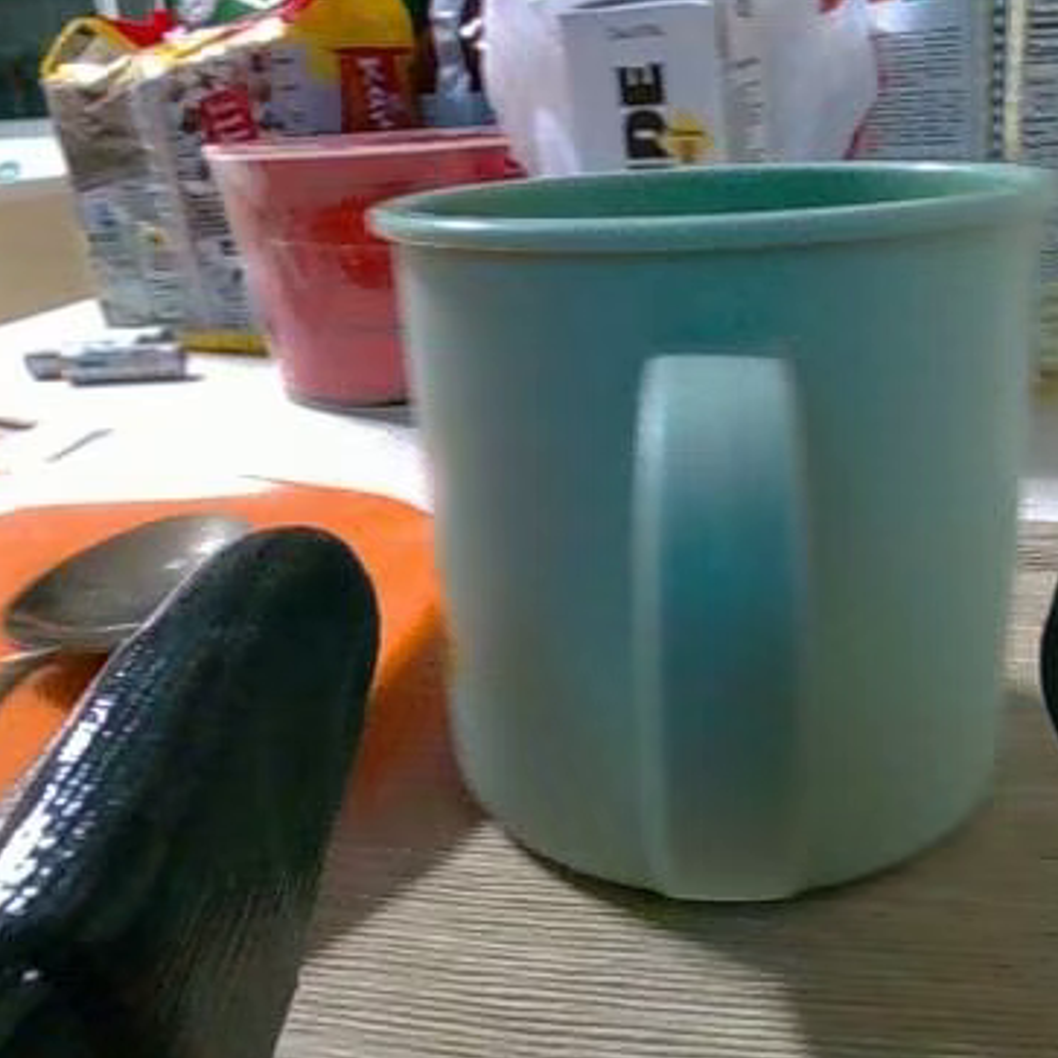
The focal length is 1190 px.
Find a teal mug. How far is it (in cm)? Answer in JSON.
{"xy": [721, 397], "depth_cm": 10.6}
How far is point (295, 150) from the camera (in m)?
0.349
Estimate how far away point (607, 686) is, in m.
0.129
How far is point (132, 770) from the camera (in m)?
0.063
